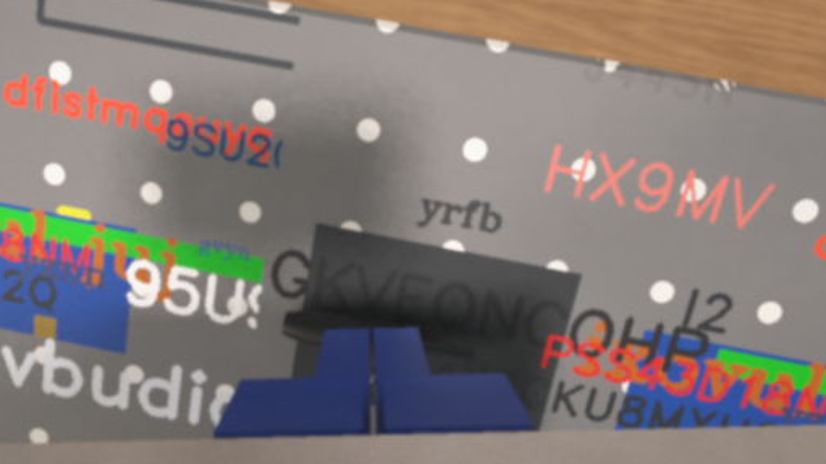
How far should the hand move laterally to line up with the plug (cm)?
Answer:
Left 1.5 centimetres.
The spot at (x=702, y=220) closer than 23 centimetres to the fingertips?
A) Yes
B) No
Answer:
A
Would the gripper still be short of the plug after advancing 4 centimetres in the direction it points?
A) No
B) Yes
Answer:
A
